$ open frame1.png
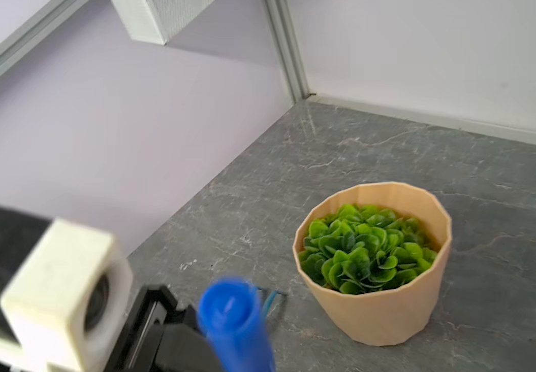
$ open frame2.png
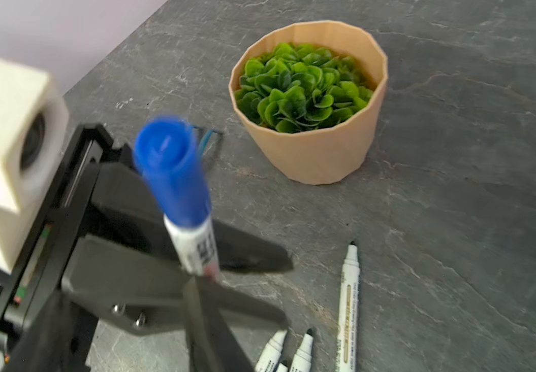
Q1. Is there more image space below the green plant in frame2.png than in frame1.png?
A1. yes

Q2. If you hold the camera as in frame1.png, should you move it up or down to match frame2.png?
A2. down

